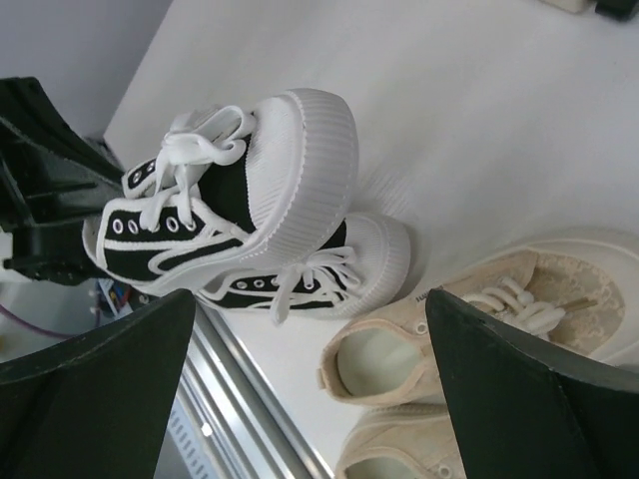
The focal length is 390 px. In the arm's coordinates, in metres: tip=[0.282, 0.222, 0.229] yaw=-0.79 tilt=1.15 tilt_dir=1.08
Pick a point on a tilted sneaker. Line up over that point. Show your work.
Tilted sneaker: at (261, 170)
Spot straight below the gripper: (451, 307)
Offset right in the image: about -0.033 m
Offset up in the image: about 0.061 m
Image right, in the arm's axes = (cos(yaw), sin(yaw)) = (cos(-0.79), sin(-0.79)) = (0.704, -0.710)
Image up, in the arm's axes = (-sin(yaw), cos(yaw)) = (0.710, 0.704)
Move = offset right * image right + offset up * image up = -0.033 * (0.704, -0.710) + 0.061 * (0.710, 0.704) = (0.020, 0.066) m
Goal = tip + move = (0.282, 0.222) + (0.020, 0.066) = (0.302, 0.288) m
Length of the move = sqrt(0.020^2 + 0.066^2) = 0.069 m
Lined up before the move (within 0.02 m)? 0.069 >= 0.02, so no
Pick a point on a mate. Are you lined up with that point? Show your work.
Mate: at (349, 263)
Spot straight below the gripper: (451, 307)
Offset right in the image: about -0.069 m
Offset up in the image: about 0.036 m
Image right, in the arm's axes = (cos(yaw), sin(yaw)) = (cos(-0.79), sin(-0.79)) = (0.704, -0.710)
Image up, in the arm's axes = (-sin(yaw), cos(yaw)) = (0.710, 0.704)
Move = offset right * image right + offset up * image up = -0.069 * (0.704, -0.710) + 0.036 * (0.710, 0.704) = (-0.023, 0.074) m
Goal = tip + move = (0.282, 0.222) + (-0.023, 0.074) = (0.259, 0.296) m
Length of the move = sqrt((-0.023)^2 + 0.074^2) = 0.077 m
Lined up (within 0.02 m)? 0.077 >= 0.02, so no
